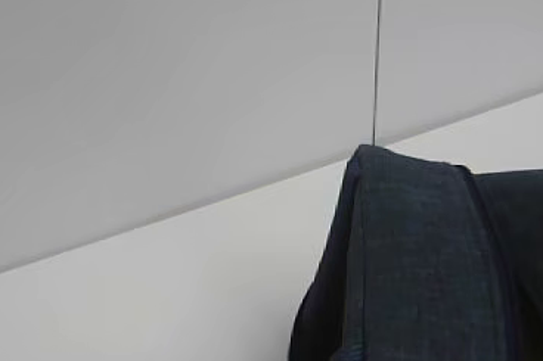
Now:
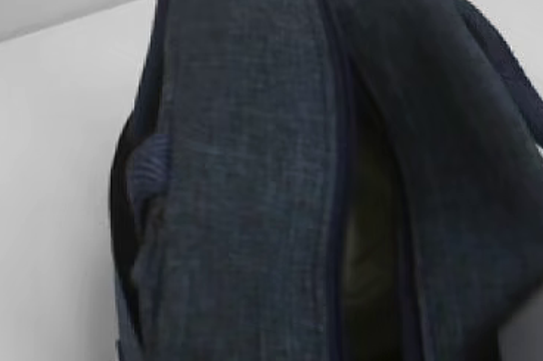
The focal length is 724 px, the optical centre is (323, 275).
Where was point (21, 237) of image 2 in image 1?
out of view
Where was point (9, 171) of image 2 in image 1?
[183, 328]
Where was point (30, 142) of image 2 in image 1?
[202, 302]
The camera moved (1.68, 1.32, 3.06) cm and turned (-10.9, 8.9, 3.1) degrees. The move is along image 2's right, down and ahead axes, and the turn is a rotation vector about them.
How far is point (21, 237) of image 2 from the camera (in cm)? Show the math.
Match in image 1: out of view, so can't triangulate
Depth ≈ 39.2 cm
